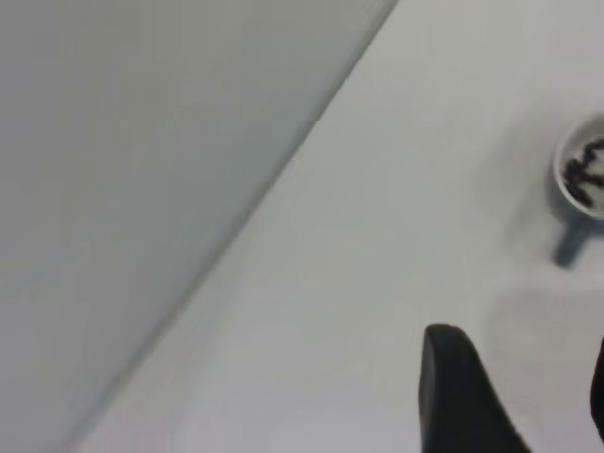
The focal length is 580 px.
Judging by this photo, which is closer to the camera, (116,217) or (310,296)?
(116,217)

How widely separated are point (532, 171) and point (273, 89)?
0.245 meters

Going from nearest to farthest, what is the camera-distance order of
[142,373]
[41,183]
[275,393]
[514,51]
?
[41,183]
[514,51]
[275,393]
[142,373]

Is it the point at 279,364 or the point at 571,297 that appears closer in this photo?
the point at 571,297

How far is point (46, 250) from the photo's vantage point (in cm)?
46.2

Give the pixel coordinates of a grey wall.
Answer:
(142, 142)

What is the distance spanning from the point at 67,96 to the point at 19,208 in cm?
9.1

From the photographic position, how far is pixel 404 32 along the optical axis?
0.580 m

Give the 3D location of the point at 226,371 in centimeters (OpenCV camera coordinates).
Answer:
(-8.6, 14.6, 61.1)

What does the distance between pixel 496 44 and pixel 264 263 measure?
31.1cm

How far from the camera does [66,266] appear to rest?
19.25 inches

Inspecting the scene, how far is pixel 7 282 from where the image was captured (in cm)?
45.4

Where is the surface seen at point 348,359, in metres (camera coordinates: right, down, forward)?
(0.039, 0.122, 0.558)

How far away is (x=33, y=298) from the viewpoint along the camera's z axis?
1.588 ft

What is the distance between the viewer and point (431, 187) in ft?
1.791

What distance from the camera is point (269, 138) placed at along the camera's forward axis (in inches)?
22.86

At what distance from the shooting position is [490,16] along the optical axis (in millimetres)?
546

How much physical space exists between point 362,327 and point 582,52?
12.35 inches
